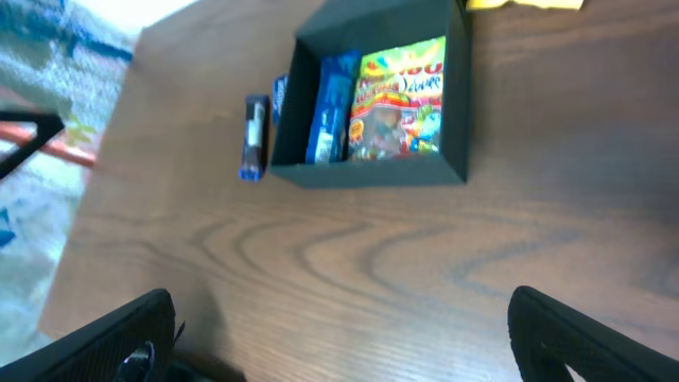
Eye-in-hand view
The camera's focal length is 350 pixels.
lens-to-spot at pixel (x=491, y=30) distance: 38 cm
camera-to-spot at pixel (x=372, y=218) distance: 39 cm
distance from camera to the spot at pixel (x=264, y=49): 60 cm
